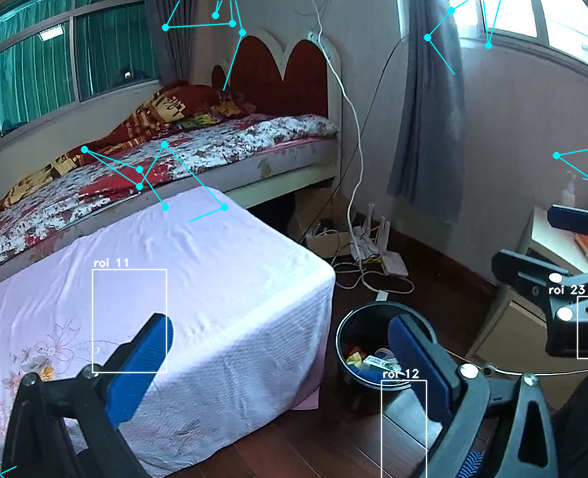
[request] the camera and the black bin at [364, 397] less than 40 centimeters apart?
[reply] no
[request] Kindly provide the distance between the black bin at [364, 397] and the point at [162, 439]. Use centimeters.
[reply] 42.8 centimeters
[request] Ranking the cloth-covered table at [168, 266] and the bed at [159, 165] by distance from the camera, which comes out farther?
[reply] the bed
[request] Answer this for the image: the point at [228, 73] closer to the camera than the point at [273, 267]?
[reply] no
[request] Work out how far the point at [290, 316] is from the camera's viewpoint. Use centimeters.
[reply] 37.2 centimeters
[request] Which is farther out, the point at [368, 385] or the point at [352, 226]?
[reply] the point at [352, 226]
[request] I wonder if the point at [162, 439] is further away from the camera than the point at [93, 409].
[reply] yes
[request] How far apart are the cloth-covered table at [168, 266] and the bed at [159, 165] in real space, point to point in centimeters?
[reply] 47.1 centimeters
